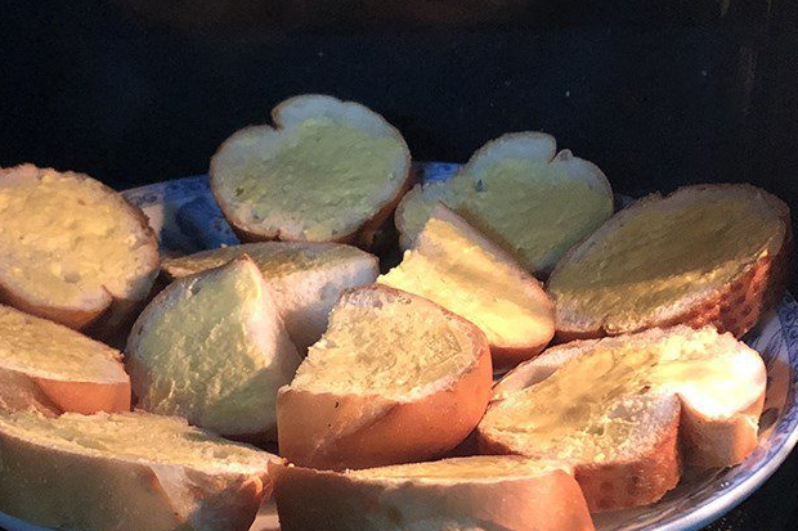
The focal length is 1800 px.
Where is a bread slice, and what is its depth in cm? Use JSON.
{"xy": [430, 514], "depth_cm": 40.3}
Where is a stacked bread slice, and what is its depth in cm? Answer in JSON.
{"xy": [122, 478], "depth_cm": 41.2}
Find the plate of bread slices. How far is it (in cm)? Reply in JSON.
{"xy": [353, 365], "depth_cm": 46.8}
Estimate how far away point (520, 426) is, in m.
0.459
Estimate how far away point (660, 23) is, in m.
0.546
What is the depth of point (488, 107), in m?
0.573
